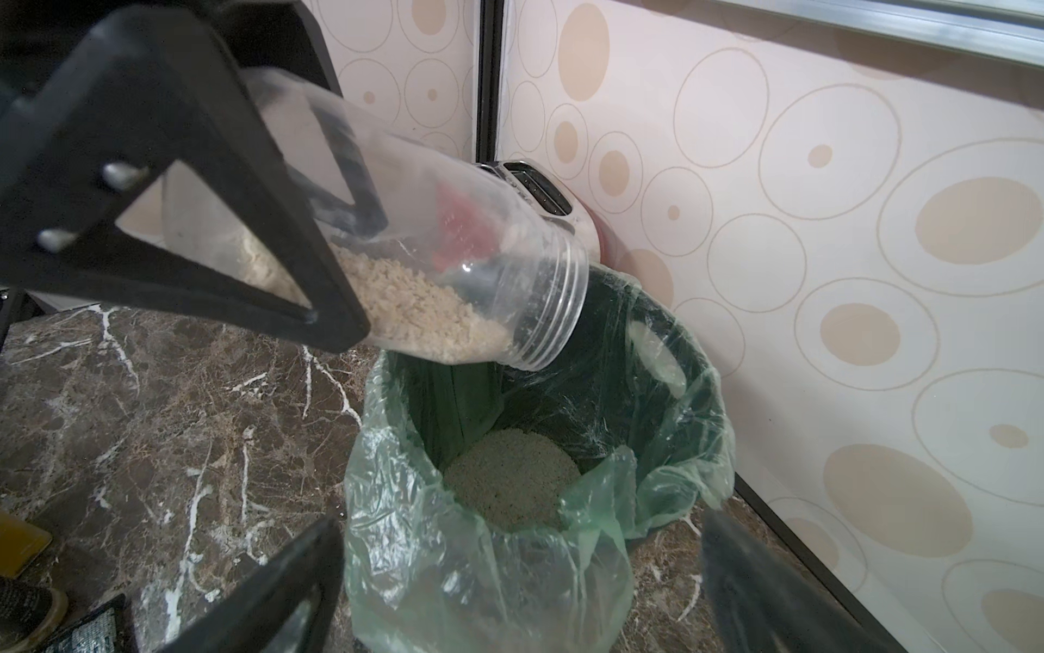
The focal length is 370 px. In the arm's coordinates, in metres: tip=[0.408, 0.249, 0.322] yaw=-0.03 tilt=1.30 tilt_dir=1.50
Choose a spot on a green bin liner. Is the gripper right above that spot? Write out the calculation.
Green bin liner: pixel (454, 586)
Going straight down, the gripper lands at: (499, 594)
Offset right in the picture ≈ -0.017 m
Offset up in the picture ≈ 0.002 m
Picture right, in the arm's axes = (cos(yaw), sin(yaw)) = (cos(-0.03), sin(-0.03)) = (1.000, -0.030)
Picture up, in the arm's axes = (-sin(yaw), cos(yaw)) = (0.030, 1.000)
Move = offset right · picture right + offset up · picture up = -0.017 · (1.000, -0.030) + 0.002 · (0.030, 1.000) = (-0.017, 0.003) m
Goal = tip + move = (0.408, 0.249) + (-0.017, 0.003) = (0.391, 0.252) m
Distance to move = √((-0.017)² + 0.003²) = 0.017 m
Lined up (within 0.02 m)? 0.017 < 0.02, so yes
